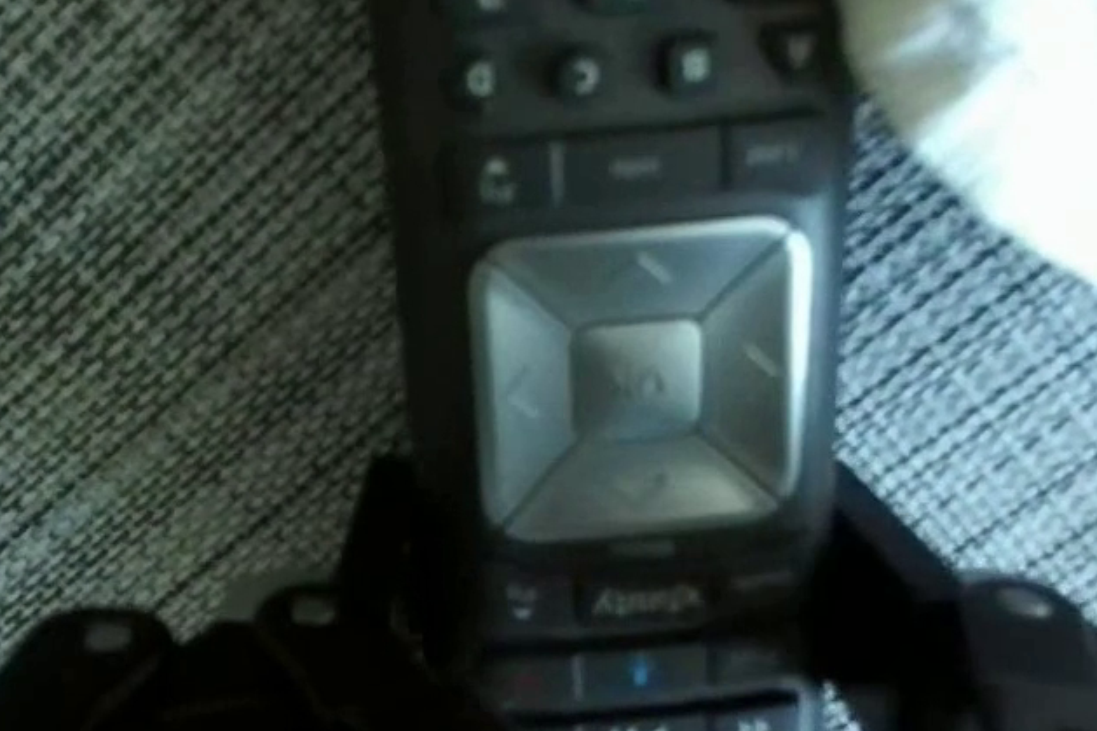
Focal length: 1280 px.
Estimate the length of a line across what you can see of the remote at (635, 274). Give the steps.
Physical size ≈ 4.4 cm
Endpoints: (396, 274), (838, 274)
Apparent size = 838 − 396 = 442 px
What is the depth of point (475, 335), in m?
0.130
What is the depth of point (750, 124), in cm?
12.1
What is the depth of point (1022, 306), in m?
0.162
